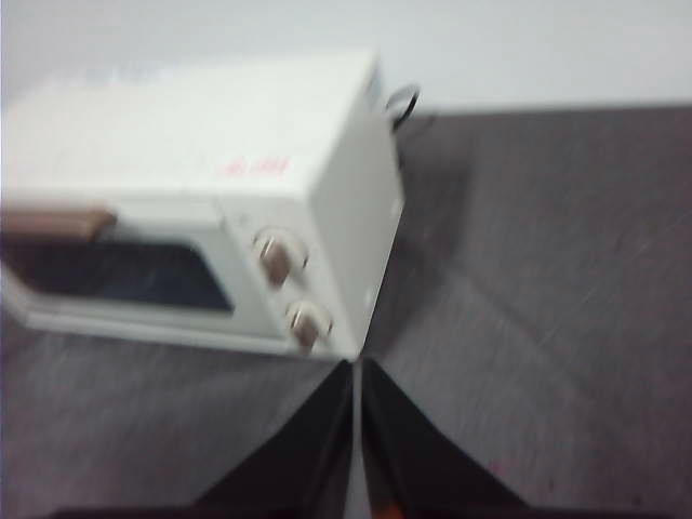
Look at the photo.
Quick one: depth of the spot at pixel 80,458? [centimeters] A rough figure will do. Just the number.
41

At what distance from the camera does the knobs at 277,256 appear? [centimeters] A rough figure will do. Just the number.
31

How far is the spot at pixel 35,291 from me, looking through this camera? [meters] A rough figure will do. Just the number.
0.48

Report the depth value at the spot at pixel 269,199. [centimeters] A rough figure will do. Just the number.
28

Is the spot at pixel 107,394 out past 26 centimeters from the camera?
yes

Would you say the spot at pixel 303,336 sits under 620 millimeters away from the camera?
yes

